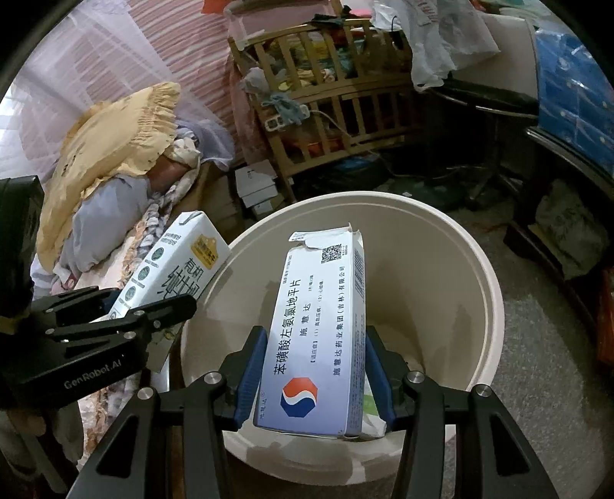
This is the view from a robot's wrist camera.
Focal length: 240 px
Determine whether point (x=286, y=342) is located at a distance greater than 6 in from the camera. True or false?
False.

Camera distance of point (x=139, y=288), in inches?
5.0 in.

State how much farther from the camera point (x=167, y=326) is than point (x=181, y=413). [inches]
2.6 in.

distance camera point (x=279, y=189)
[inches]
41.4 in.

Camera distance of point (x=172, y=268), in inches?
5.6 in.

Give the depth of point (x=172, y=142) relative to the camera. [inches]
15.1 in.

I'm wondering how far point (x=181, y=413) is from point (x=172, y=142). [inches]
20.2 in.

